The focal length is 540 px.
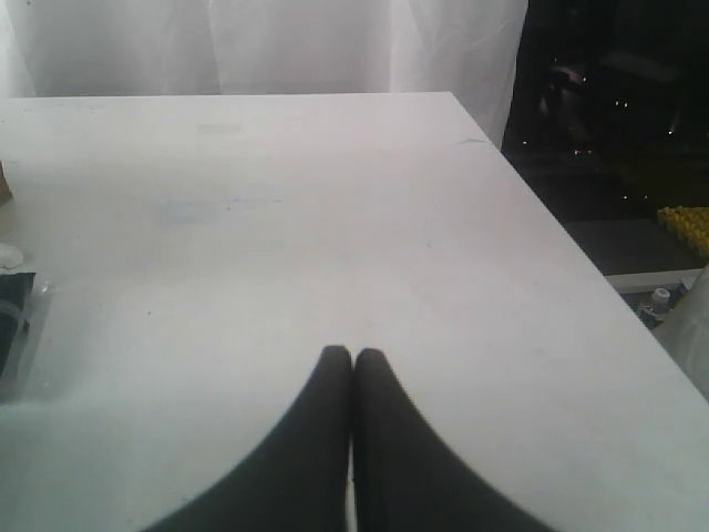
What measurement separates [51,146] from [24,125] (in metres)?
0.080

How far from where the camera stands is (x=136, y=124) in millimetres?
641

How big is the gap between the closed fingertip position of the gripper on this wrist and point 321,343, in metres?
0.239

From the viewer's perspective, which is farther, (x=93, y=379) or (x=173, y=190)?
(x=173, y=190)

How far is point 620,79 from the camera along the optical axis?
2.047 metres

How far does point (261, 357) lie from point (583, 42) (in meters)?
1.995

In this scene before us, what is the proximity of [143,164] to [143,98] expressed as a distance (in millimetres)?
199

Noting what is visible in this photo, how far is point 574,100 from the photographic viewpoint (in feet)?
6.825

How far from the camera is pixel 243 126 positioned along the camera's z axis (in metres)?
0.639

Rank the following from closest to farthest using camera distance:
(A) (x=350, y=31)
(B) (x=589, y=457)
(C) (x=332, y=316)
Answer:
(B) (x=589, y=457) → (C) (x=332, y=316) → (A) (x=350, y=31)

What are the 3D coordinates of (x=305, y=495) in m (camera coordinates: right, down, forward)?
(-0.006, 0.030, 0.065)

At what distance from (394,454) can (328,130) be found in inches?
22.94

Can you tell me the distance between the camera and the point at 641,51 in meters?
1.991

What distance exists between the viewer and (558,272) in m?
0.421

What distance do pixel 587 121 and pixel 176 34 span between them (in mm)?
1838

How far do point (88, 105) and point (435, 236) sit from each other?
1.606ft

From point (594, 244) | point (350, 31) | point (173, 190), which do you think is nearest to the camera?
point (173, 190)

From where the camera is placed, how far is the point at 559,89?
205.0 cm

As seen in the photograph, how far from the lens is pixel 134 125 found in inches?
25.13

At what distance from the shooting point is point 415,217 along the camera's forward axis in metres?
0.481

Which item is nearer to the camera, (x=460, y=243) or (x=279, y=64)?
(x=460, y=243)

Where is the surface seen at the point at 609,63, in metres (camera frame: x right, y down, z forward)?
(0.939, -0.648, 2.011)

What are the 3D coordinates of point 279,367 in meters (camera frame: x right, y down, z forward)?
(-0.045, 0.078, 0.339)

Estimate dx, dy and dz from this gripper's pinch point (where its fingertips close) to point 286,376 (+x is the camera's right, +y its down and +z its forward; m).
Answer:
(-0.040, 0.050, 0.213)

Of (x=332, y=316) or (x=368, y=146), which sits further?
(x=368, y=146)

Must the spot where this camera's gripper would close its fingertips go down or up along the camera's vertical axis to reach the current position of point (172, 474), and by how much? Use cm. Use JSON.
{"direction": "down", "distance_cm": 8.7}

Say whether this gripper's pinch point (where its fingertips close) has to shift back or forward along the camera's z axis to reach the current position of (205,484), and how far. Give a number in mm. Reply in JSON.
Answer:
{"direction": "forward", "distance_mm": 156}
